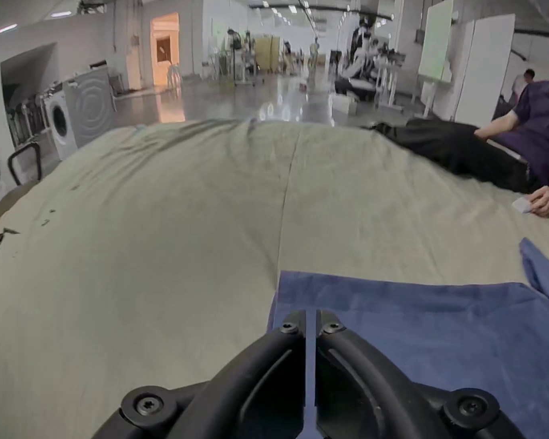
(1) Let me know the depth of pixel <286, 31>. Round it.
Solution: 496 cm, roughly.
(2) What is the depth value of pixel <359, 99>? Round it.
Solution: Around 327 cm.
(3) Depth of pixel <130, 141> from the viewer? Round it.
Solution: The camera is 66 cm from pixel <130, 141>.
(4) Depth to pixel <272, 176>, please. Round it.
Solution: Pixel <272, 176> sits about 45 cm away.
